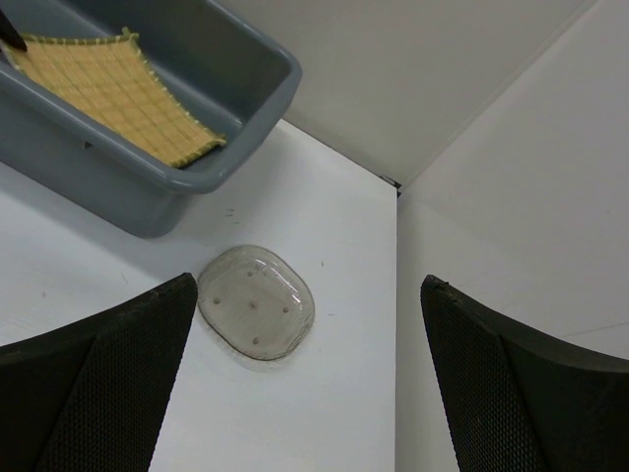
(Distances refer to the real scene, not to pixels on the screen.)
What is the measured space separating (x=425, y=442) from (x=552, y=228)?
0.956 ft

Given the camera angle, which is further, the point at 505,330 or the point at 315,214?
the point at 315,214

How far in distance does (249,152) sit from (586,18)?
21.16 inches

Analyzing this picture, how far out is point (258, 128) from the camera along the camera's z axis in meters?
0.449

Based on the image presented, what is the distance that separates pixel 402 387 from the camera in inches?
20.38

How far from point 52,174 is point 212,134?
0.244 m

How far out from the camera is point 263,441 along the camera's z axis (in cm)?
39.2

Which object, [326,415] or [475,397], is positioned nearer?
[475,397]

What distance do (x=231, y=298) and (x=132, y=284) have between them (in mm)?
110

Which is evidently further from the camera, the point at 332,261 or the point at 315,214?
the point at 315,214

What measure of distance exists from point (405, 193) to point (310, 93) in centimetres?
28.9

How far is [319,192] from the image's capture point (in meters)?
0.677

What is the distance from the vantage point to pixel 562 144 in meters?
0.482

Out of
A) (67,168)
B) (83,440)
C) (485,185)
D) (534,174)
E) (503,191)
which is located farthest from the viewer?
(485,185)

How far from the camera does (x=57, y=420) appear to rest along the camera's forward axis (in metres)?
0.073

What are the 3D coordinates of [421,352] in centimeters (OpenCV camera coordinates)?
(15.0, 16.3, 54.2)

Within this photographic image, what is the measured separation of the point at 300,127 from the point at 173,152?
0.335 metres

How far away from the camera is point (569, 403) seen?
5.9cm

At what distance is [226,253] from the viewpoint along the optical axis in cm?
49.8

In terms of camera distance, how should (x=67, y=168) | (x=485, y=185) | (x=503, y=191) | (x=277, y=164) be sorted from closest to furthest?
(x=67, y=168)
(x=503, y=191)
(x=485, y=185)
(x=277, y=164)

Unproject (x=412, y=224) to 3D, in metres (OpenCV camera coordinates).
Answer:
(0.188, -0.022, 0.741)

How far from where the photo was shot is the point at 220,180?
0.376 metres

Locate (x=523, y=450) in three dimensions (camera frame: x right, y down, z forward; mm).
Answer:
(40, 41, 73)
